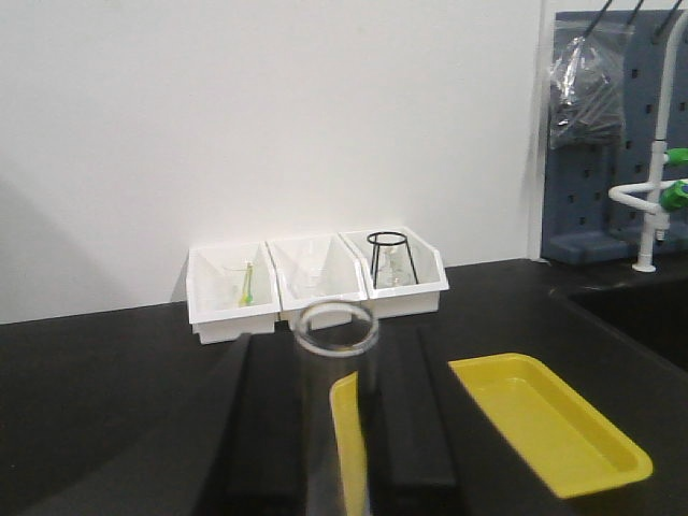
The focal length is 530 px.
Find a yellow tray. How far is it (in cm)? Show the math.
Position in the image: (578, 454)
Endpoints: (471, 359), (615, 486)
Apparent size = √((615 − 471)² + (486 − 359)²) = 192 px
Actual size ≈ 25.3 cm
Depth = focal length × actual size ÷ apparent size = 530 × 25.3 ÷ 192 = 69.8 cm
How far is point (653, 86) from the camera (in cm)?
120.1
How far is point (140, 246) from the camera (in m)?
1.071
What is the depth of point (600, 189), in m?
1.247
